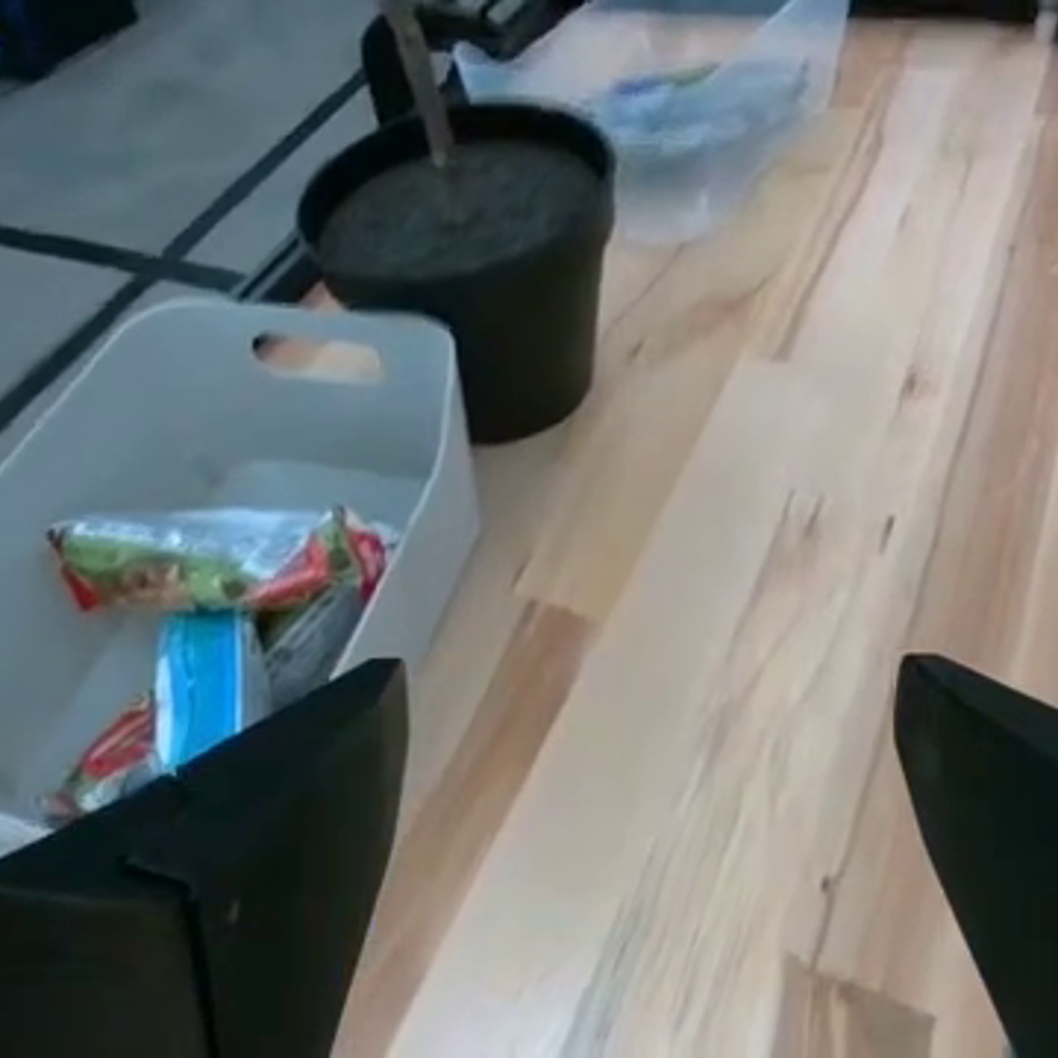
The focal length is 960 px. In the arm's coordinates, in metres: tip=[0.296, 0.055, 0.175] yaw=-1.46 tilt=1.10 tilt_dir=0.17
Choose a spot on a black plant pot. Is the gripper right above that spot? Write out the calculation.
Black plant pot: pixel (462, 251)
Going straight down, the gripper lands: below the image
Error right in the image ≈ -0.061 m
Error up in the image ≈ 0.256 m
Image right, in the arm's axes = (cos(yaw), sin(yaw)) = (cos(-1.46), sin(-1.46)) = (0.111, -0.994)
Image up, in the arm's axes = (-sin(yaw), cos(yaw)) = (0.994, 0.111)
Move = error right · image right + error up · image up = -0.061 · (0.111, -0.994) + 0.256 · (0.994, 0.111) = (0.248, 0.089) m
Goal = tip + move = (0.296, 0.055) + (0.248, 0.089) = (0.544, 0.144) m
Length of the move = √(0.248² + 0.089²) = 0.263 m
Lined up (within 0.02 m)? 0.263 ≥ 0.02, so no
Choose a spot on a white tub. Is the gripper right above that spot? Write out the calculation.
White tub: pixel (69, 630)
Going straight down, the gripper lands: below the image
Error right in the image ≈ -0.214 m
Error up in the image ≈ 0.151 m
Image right, in the arm's axes = (cos(yaw), sin(yaw)) = (cos(-1.46), sin(-1.46)) = (0.111, -0.994)
Image up, in the arm's axes = (-sin(yaw), cos(yaw)) = (0.994, 0.111)
Move = error right · image right + error up · image up = -0.214 · (0.111, -0.994) + 0.151 · (0.994, 0.111) = (0.126, 0.229) m
Goal = tip + move = (0.296, 0.055) + (0.126, 0.229) = (0.422, 0.284) m
Length of the move = √(0.126² + 0.229²) = 0.261 m
Lined up (within 0.02 m)? 0.261 ≥ 0.02, so no
